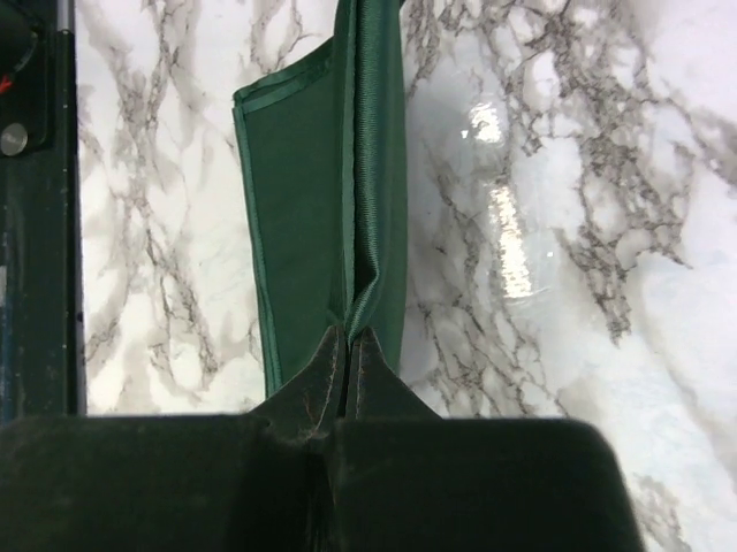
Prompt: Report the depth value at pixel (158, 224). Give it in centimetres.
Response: Around 34.9cm.

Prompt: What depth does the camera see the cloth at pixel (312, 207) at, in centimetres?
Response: Roughly 29.7cm from the viewpoint.

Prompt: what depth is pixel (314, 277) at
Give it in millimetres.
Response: I'd say 291mm.

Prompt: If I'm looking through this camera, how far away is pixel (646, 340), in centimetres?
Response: 25.0cm from the camera.

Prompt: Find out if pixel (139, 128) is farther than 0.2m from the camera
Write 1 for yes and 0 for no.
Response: 1

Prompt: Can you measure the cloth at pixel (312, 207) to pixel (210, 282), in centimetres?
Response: ~9.9cm

